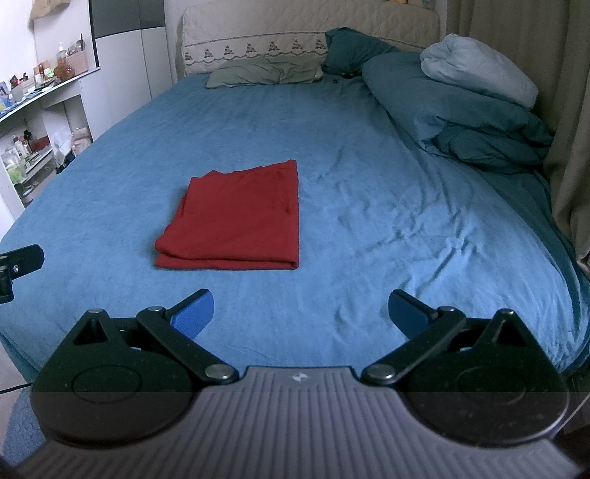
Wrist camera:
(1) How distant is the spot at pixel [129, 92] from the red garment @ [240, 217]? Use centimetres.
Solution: roughly 147.5 centimetres
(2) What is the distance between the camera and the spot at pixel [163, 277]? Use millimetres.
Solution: roughly 398 millimetres
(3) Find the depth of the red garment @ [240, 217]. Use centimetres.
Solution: roughly 50.0 centimetres
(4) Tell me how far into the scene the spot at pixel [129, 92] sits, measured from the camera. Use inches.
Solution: roughly 49.4 inches
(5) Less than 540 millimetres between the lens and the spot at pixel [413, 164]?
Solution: no
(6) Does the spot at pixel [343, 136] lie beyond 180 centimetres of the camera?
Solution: no
